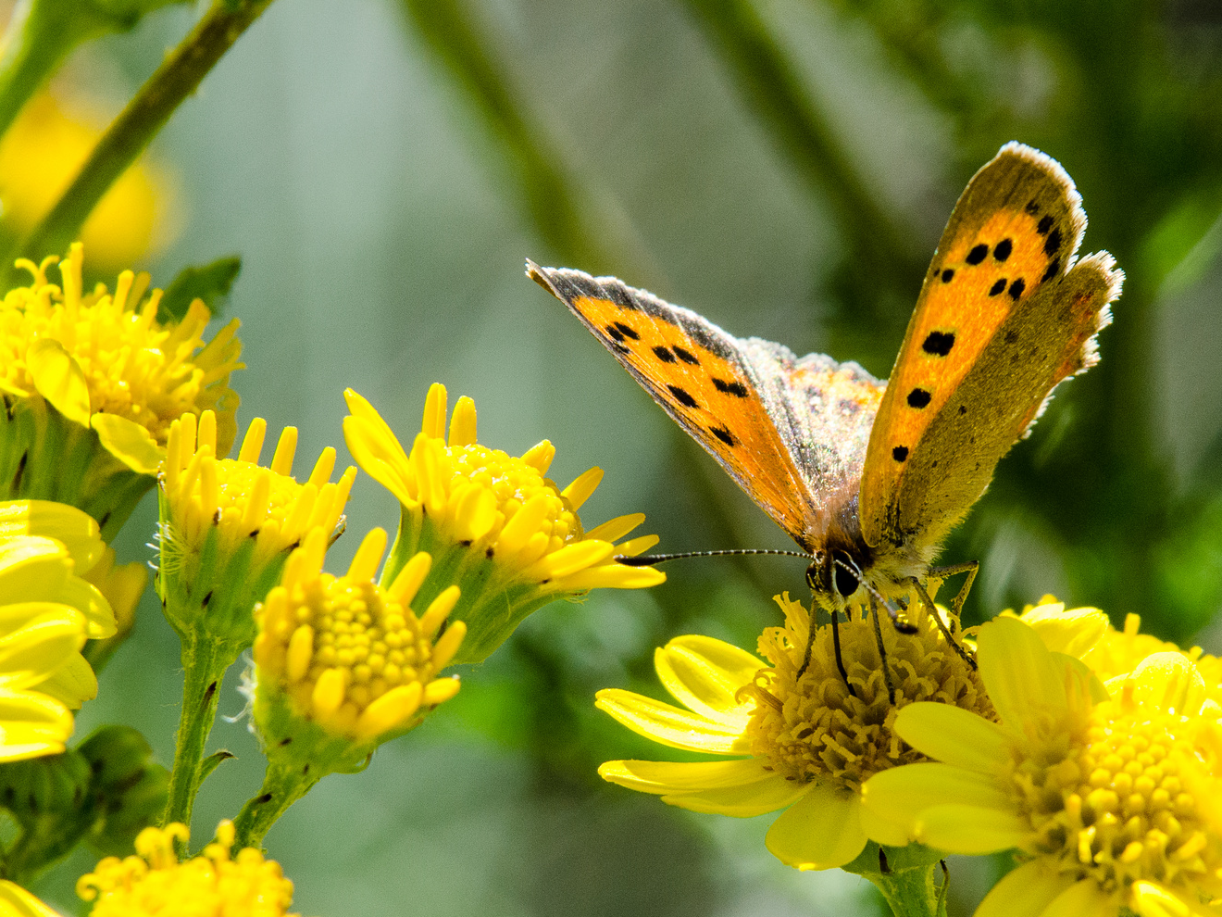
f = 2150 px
The camera is separated from the yellow flower @ (791, 725) by 0.083 m.
The camera is separated from the spot at pixel (563, 731) by 0.112 m.
The camera is separated from the spot at pixel (1053, 237) by 0.085 m.
The camera is separated from the spot at pixel (185, 509) by 0.077 m.
The camera is separated from the spot at pixel (277, 647) by 0.073 m.
The vector from the yellow flower @ (791, 725) to the spot at pixel (185, 509) has a length of 0.025 m.
